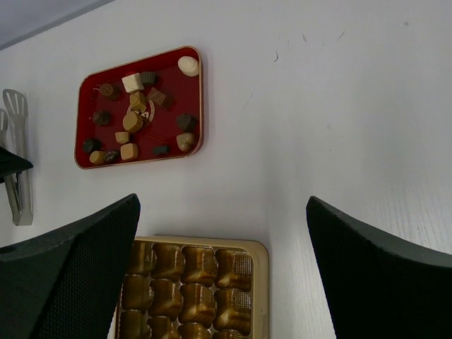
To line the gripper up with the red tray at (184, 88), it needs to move 6.2 centimetres left.
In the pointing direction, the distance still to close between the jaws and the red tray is 27.7 centimetres.
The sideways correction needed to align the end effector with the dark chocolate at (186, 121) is 5.5 centimetres left.
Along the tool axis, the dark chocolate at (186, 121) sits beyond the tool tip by 21.6 centimetres.
